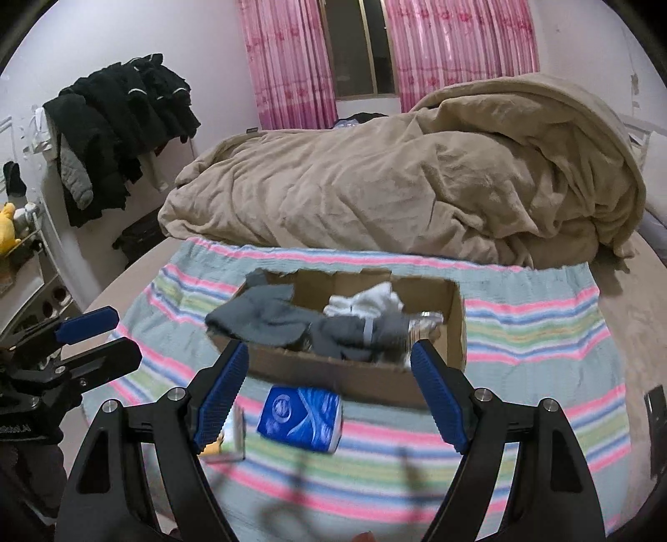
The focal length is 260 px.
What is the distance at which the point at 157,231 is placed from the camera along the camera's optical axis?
1303 mm

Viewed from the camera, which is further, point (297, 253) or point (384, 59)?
point (384, 59)

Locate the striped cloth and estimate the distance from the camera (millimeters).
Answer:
(542, 325), 256 millimeters

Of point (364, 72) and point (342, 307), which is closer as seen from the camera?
point (342, 307)

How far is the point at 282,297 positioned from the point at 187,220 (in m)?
0.567

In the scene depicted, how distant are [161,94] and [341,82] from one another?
1.913 metres

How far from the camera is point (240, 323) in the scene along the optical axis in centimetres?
24.3

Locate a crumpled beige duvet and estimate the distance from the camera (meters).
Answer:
[417, 175], 0.365 meters

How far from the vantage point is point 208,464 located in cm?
17.8

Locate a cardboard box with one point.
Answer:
(457,334)

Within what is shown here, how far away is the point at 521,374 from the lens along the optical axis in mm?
211

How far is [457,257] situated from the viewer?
374mm

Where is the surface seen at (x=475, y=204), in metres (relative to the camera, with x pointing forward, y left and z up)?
(0.350, -0.231, 0.110)

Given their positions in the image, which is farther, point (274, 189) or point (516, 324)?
point (274, 189)

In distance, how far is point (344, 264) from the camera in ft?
1.334

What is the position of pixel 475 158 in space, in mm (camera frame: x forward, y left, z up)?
(329, -230, 182)

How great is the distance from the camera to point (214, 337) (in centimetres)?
24.5

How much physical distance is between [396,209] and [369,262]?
9.5 centimetres

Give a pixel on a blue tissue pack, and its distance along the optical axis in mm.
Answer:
(301,419), 205 mm

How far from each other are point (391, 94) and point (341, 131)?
2.169 metres

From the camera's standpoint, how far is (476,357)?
0.810 feet
